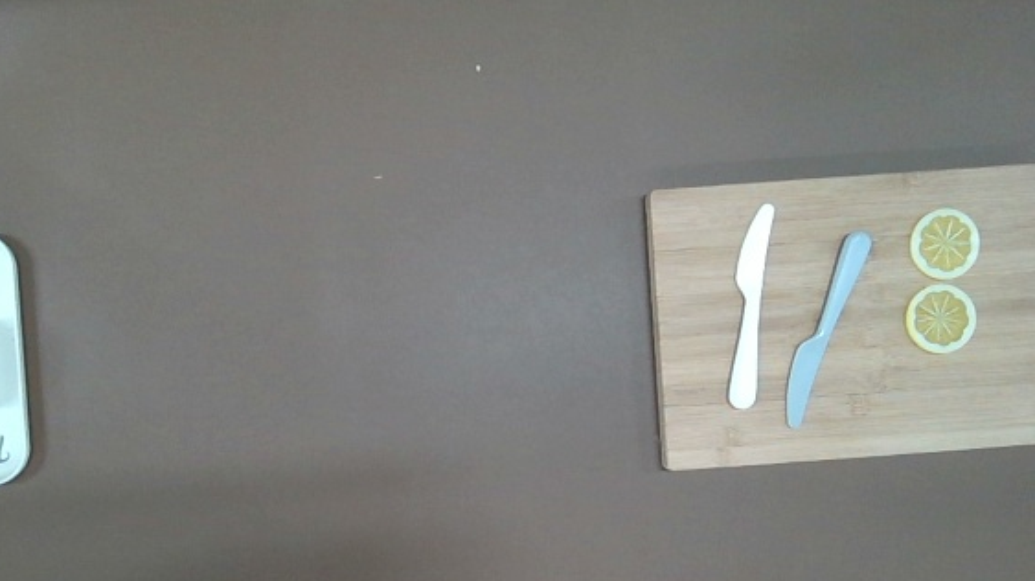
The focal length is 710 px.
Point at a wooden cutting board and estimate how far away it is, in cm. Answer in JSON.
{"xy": [890, 398], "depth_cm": 60.3}
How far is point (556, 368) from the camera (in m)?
0.616
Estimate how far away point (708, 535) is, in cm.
61.9
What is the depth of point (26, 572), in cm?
62.7
